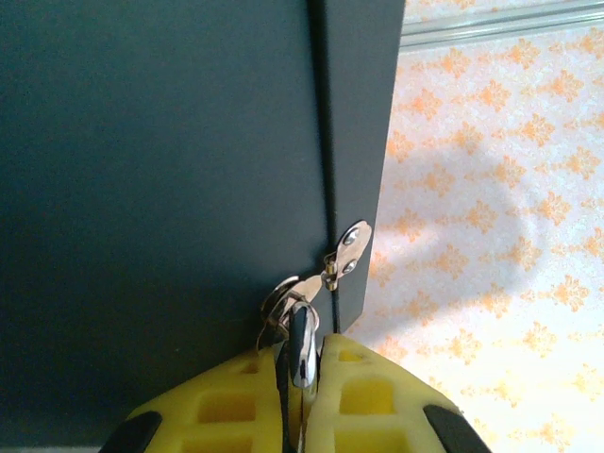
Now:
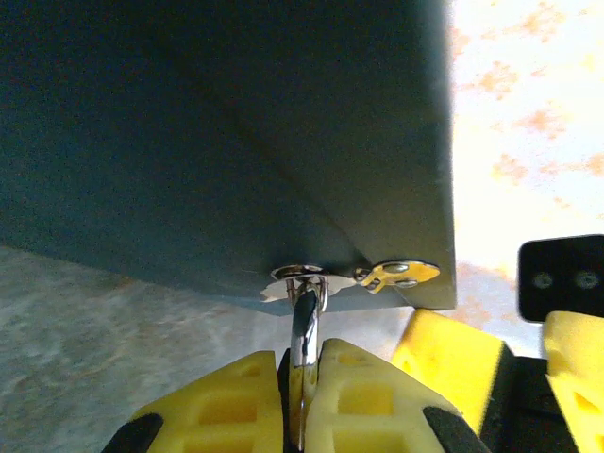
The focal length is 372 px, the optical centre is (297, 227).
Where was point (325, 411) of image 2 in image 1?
on the gripper
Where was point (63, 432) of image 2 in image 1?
out of view
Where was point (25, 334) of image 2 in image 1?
out of view
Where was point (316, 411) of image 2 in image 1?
on the gripper
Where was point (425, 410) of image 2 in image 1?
on the gripper
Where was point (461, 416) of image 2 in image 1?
on the gripper
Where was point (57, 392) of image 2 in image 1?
out of view
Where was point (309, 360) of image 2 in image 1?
on the gripper
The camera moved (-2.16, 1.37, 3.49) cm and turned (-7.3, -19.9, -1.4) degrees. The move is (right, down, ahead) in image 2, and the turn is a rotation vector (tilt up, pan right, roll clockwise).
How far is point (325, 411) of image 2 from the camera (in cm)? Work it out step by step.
Match in image 1: it moves with the camera, so can't triangulate
Estimated depth: about 6.2 cm
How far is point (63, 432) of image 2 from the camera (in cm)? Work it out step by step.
Match in image 1: out of view, so can't triangulate
Estimated depth: about 8.8 cm
